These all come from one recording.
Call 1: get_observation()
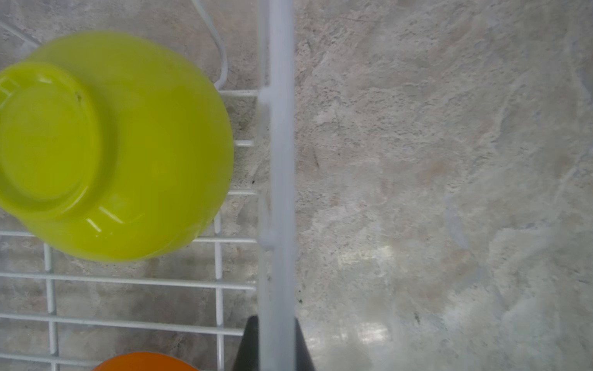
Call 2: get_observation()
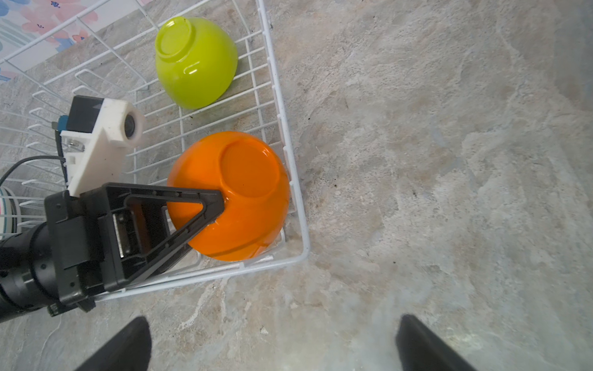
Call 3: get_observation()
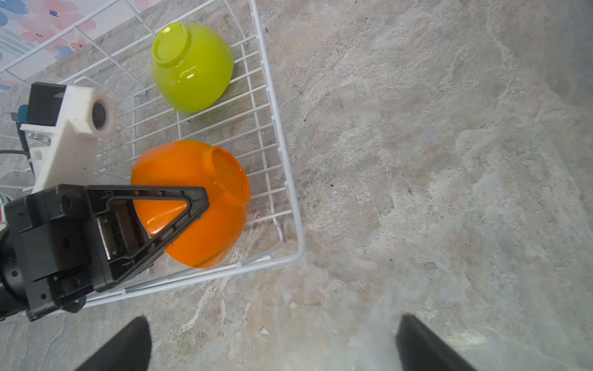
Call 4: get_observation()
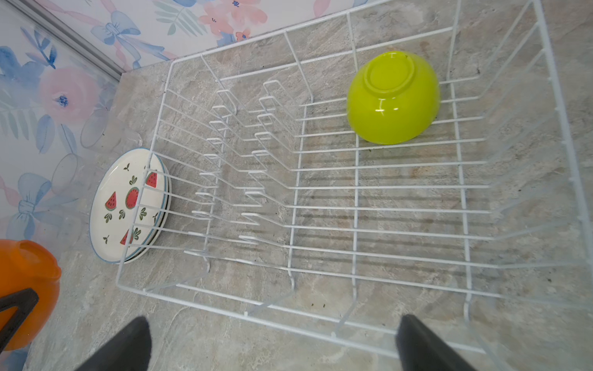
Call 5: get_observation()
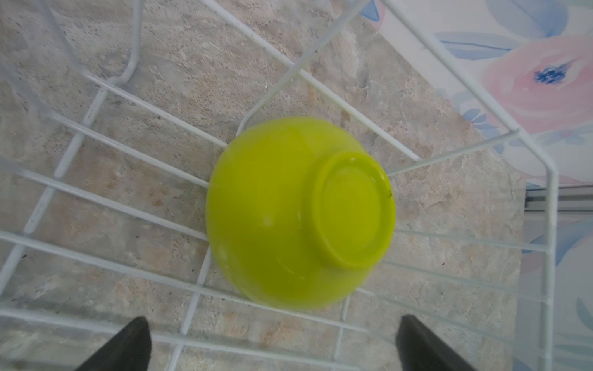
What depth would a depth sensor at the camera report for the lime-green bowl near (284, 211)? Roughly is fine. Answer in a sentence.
The distance from the camera to the lime-green bowl near (284, 211) is 0.12 m.
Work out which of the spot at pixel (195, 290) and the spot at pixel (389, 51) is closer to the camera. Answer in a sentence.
From the camera's viewpoint, the closer of the spot at pixel (195, 290) and the spot at pixel (389, 51) is the spot at pixel (195, 290).
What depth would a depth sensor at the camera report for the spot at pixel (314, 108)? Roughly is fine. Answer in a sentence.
The camera sees the spot at pixel (314, 108) at a depth of 0.22 m.
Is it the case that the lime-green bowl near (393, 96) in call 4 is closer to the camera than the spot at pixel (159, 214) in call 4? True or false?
True
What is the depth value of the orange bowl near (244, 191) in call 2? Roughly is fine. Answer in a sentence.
The distance between the lens and the orange bowl near (244, 191) in call 2 is 0.21 m.
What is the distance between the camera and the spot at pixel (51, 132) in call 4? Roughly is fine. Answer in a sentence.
The distance between the lens and the spot at pixel (51, 132) in call 4 is 0.58 m.
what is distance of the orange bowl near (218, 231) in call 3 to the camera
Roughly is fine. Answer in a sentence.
The range from the camera to the orange bowl near (218, 231) in call 3 is 0.21 m.
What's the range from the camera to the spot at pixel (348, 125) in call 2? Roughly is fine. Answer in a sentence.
Seen from the camera, the spot at pixel (348, 125) in call 2 lies at a depth of 0.31 m.
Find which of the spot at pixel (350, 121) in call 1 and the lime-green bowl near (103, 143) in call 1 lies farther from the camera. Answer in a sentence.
Depth comparison of the spot at pixel (350, 121) in call 1 and the lime-green bowl near (103, 143) in call 1: the farther is the spot at pixel (350, 121) in call 1.
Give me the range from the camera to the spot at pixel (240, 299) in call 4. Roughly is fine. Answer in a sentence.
From where the picture was taken, the spot at pixel (240, 299) in call 4 is about 0.37 m away.
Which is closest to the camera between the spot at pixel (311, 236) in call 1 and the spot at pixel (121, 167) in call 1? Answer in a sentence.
Checking the spot at pixel (311, 236) in call 1 against the spot at pixel (121, 167) in call 1, the one with less depth is the spot at pixel (121, 167) in call 1.
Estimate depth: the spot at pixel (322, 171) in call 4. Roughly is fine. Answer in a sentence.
The camera is separated from the spot at pixel (322, 171) in call 4 by 0.39 m.
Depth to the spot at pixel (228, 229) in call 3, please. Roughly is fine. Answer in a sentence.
From where the picture was taken, the spot at pixel (228, 229) in call 3 is about 0.22 m away.
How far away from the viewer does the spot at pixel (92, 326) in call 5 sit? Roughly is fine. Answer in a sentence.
By my estimate, the spot at pixel (92, 326) in call 5 is 0.13 m from the camera.
